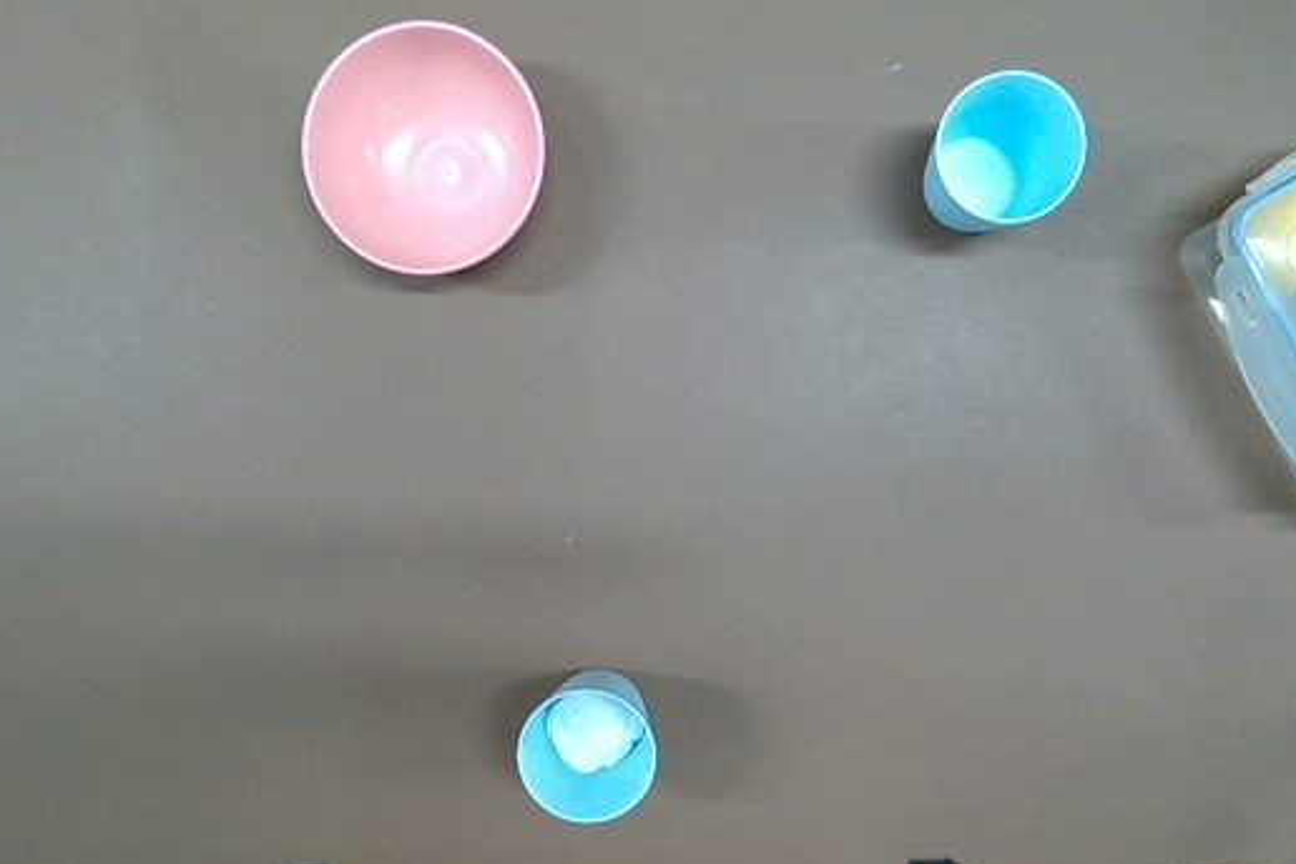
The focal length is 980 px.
Using clock directions with 12 straight ahead, is the cup nearer 3 o'clock or 9 o'clock for someone in front of the camera facing it? 9 o'clock
Which side, right or left, should the arm veer to deliberately nudge the cup? Right
If each half of the frame held a separate inventory, which half's inventory, right or left, would contain the pink bowl located at (423, 126)? Left
To push the pink bowl located at (423, 126) off the farther of the photo's left and right edges, which side of it do I poke, right or left? Left
